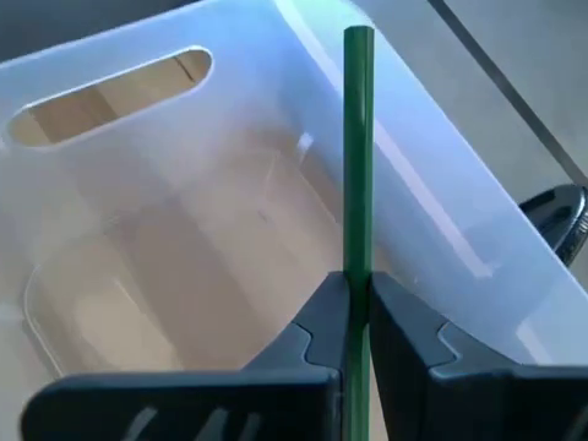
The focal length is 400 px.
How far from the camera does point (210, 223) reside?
0.567 feet

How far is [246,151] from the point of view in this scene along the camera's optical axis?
0.19 metres

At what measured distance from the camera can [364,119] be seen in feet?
0.31

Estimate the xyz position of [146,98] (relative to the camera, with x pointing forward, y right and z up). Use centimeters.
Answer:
(18.6, -6.7, 5.6)

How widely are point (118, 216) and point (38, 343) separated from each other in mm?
53

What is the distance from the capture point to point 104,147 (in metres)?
0.17

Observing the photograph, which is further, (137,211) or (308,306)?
(137,211)

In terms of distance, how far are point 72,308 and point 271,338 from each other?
0.07 m

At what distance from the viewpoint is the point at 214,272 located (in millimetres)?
166

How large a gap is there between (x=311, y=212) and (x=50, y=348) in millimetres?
112

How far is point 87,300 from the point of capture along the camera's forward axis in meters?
0.15

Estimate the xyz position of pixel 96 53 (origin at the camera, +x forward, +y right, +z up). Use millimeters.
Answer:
(181, -87, 74)

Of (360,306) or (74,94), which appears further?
(74,94)

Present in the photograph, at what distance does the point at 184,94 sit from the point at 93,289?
9.5 cm

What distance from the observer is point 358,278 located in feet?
0.32

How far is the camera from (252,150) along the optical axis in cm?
18.8

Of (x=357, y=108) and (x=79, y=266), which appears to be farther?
(x=79, y=266)
